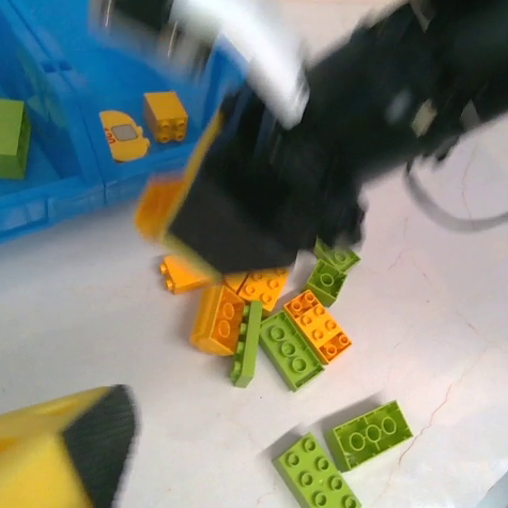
Starting above the green brick at (286, 347), does the gripper need to move left in the image to reach the green lego at (368, 435)?
No
If a tape measure were stretched from the green lego at (368, 435) to the studded orange block at (221, 309), which way would it unroll in the image, left or right?
Left
A scanner reads this picture one horizontal line at a time, beginning with the bottom line. Which of the green lego at (368, 435) or the green brick at (286, 347) does it reach first?
The green lego
